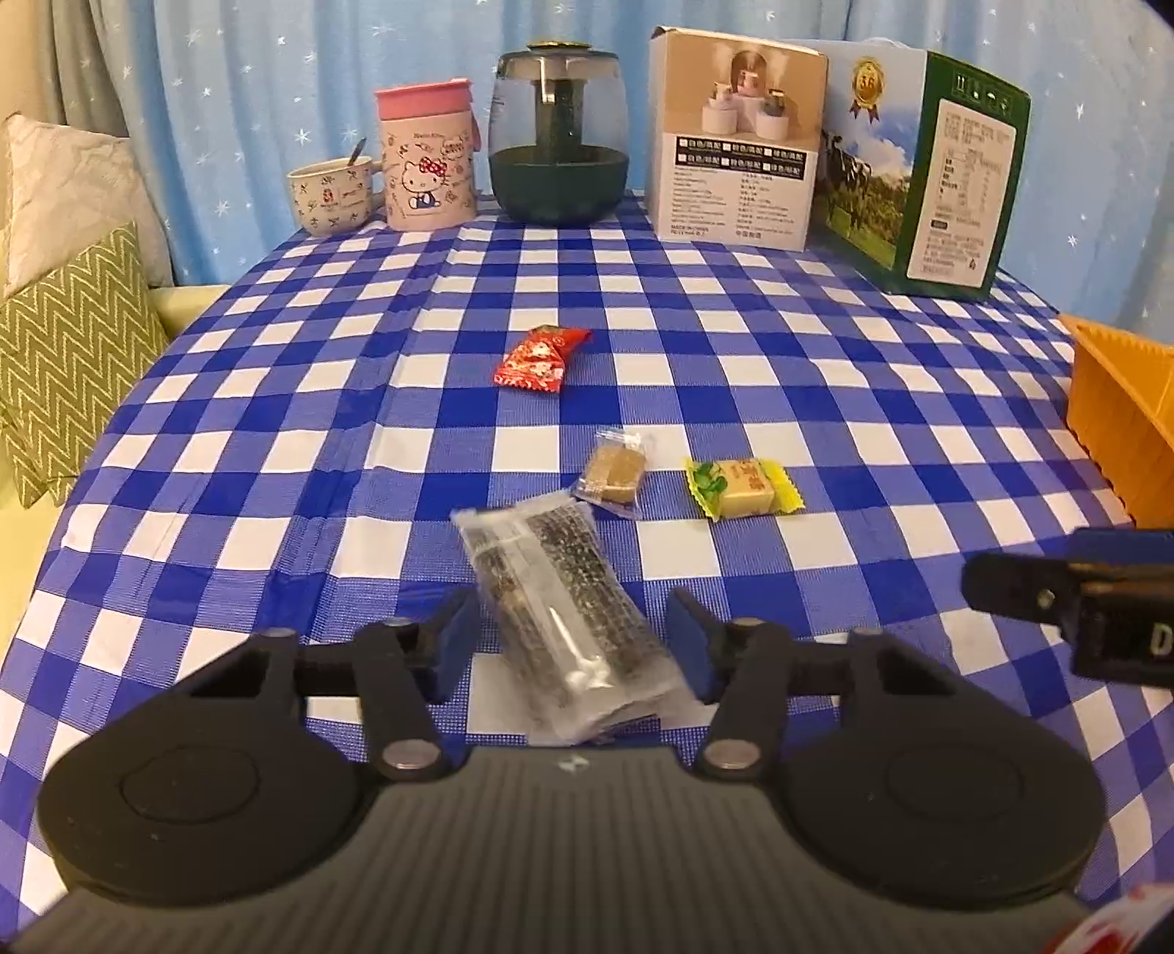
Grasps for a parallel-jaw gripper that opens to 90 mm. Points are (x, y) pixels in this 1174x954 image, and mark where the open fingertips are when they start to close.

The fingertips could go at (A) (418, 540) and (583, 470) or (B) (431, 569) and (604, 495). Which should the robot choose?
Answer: B

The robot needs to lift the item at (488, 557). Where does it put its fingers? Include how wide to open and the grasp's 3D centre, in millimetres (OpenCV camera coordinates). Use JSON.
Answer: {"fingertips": [[461, 638], [652, 584]], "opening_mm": 63, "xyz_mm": [-4, 46, 166]}

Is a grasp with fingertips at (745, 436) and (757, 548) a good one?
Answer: Yes

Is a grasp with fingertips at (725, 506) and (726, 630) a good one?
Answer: No

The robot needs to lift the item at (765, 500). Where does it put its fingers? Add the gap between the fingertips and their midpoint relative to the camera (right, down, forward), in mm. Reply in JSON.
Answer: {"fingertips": [[726, 454], [756, 534]], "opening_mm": 43, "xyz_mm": [66, 11, 207]}

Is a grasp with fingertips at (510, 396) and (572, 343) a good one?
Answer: No

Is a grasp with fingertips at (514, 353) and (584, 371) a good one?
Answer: Yes

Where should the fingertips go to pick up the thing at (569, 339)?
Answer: [[500, 353], [592, 374]]

